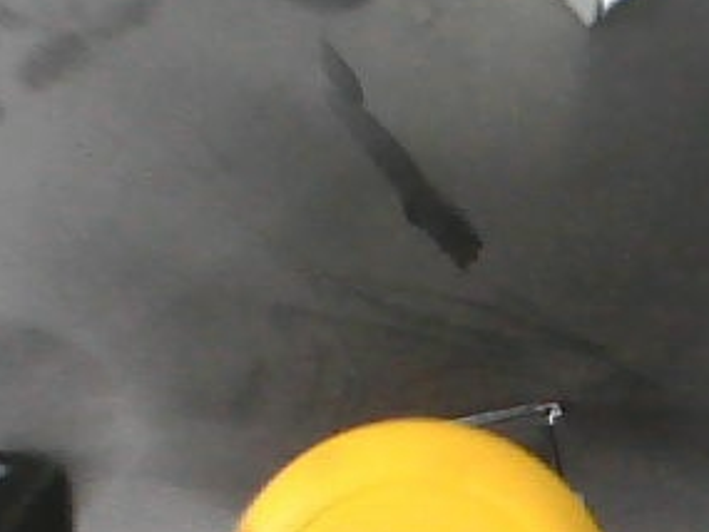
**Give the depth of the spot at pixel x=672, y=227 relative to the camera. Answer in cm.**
It's about 18.9 centimeters away.

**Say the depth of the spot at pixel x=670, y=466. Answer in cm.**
18.7 centimeters.

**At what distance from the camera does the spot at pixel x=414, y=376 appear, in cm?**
The camera is 19.2 centimeters from the spot at pixel x=414, y=376.

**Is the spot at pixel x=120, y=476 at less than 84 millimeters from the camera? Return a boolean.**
false

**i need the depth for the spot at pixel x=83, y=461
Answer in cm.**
Roughly 19.8 centimeters.

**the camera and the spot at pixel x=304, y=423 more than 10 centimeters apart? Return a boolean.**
true

